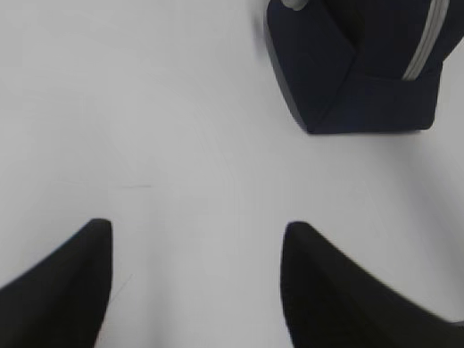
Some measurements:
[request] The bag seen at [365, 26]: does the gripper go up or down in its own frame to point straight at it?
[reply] up
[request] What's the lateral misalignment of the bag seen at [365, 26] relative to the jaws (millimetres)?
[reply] right by 150 mm
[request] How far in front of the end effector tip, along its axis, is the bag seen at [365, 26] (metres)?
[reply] 0.311 m
